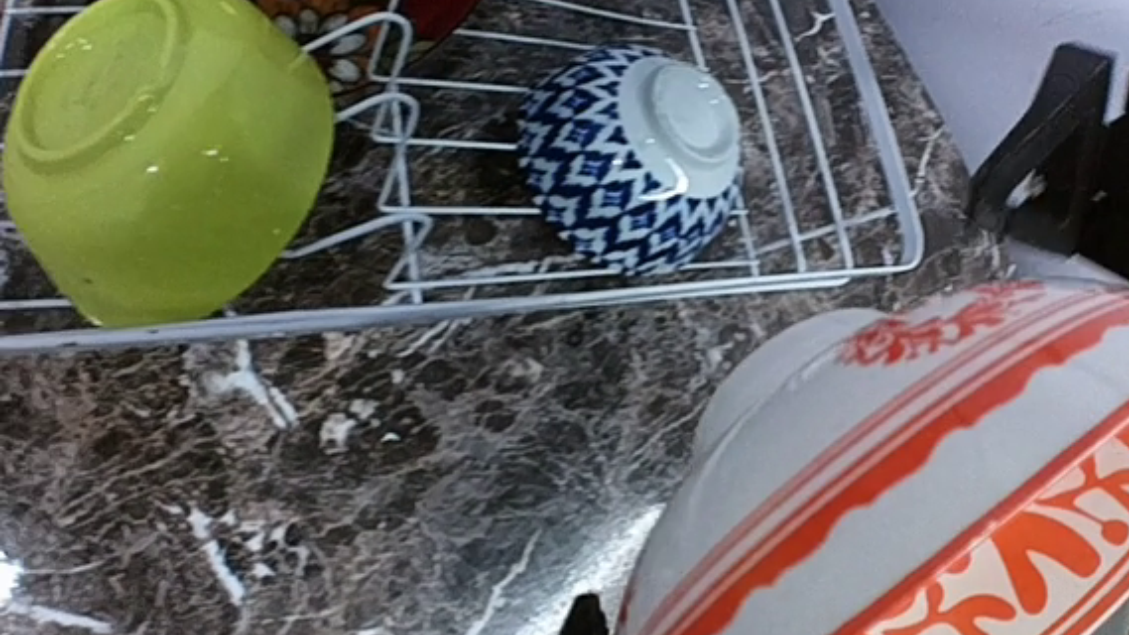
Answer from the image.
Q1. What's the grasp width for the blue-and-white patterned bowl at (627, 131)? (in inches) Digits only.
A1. 3.9

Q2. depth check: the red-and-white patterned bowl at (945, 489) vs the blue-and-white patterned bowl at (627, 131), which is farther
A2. blue-and-white patterned bowl

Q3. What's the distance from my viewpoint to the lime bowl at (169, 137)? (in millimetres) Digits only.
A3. 138

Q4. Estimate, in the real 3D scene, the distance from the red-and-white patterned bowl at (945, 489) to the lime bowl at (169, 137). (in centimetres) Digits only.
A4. 16.9

